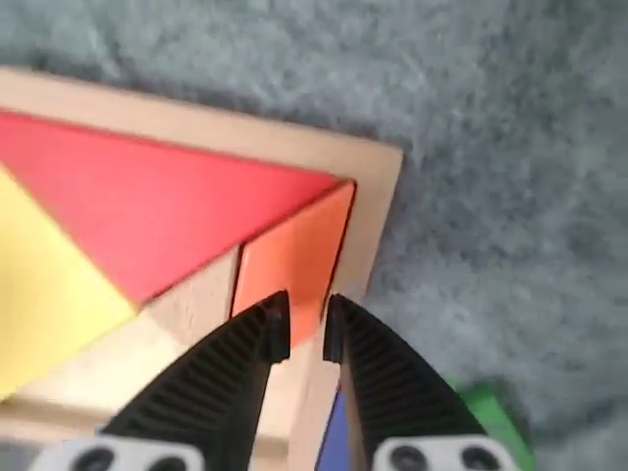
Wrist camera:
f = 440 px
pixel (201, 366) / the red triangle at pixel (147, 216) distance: 4.6 centimetres
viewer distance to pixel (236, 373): 9.4 centimetres
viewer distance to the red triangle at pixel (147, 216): 12.1 centimetres
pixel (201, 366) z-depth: 9.6 centimetres
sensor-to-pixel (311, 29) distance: 11.0 centimetres
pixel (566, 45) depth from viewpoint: 10.9 centimetres
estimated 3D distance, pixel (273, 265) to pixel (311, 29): 6.2 centimetres
